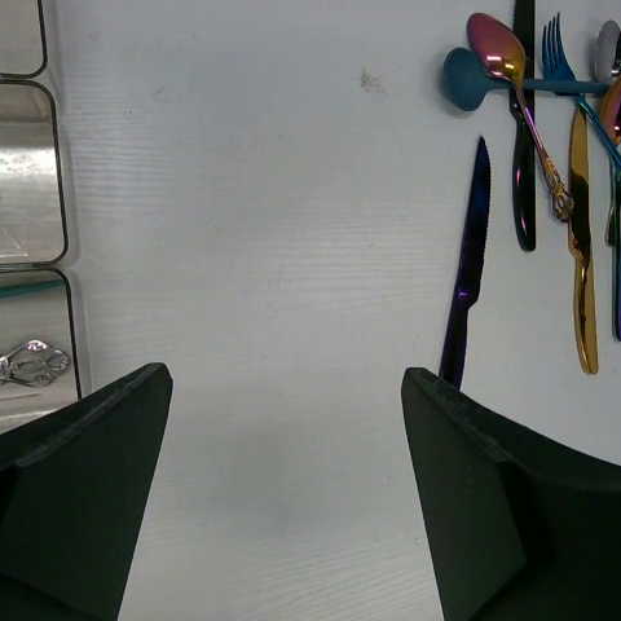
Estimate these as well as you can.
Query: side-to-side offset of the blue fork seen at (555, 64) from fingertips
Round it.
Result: It's 0.19 m right.
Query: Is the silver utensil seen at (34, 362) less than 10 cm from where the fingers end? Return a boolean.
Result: False
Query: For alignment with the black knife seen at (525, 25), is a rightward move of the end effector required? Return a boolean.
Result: True
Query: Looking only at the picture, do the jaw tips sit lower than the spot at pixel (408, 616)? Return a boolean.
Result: False.
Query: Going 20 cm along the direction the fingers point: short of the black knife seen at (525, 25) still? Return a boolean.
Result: True
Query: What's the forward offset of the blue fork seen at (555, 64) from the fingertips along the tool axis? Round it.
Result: Around 0.30 m forward.
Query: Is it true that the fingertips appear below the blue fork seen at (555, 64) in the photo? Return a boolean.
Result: True.
